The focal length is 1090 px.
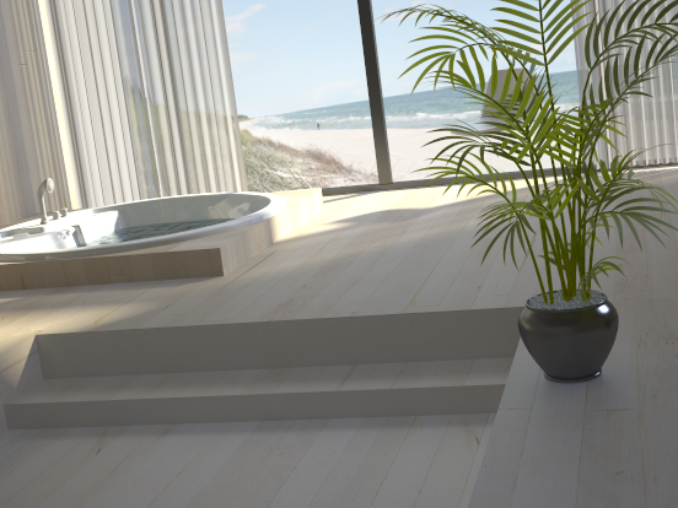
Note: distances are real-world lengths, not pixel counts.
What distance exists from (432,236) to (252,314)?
4.38 feet

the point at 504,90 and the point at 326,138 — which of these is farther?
the point at 326,138

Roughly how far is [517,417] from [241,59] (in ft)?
46.8

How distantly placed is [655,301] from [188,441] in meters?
1.56

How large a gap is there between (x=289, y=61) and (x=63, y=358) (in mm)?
12865

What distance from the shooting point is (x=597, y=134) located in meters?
2.72

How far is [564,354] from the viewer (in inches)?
108

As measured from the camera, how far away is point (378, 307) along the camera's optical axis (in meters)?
3.84

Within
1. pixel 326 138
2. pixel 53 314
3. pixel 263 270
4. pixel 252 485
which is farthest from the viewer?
pixel 326 138

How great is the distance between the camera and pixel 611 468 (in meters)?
2.26

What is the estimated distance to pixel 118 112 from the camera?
22.9 feet

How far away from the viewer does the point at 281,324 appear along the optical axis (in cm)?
383

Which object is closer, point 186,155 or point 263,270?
point 263,270

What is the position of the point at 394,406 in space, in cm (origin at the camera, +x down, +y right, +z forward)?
(49, 18, 350)

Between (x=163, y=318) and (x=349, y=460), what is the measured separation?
3.90 ft

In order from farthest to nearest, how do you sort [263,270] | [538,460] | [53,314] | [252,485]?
[263,270]
[53,314]
[252,485]
[538,460]

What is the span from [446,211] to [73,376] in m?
2.31

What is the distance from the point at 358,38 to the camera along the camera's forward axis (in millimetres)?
16545

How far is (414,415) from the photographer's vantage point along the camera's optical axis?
349cm

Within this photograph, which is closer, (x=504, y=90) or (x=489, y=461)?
(x=489, y=461)

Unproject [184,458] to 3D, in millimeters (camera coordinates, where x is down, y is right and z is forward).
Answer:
(627, -473, 3385)

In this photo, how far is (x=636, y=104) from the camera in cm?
613

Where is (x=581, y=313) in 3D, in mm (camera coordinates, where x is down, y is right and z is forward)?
(149, 608, 2718)
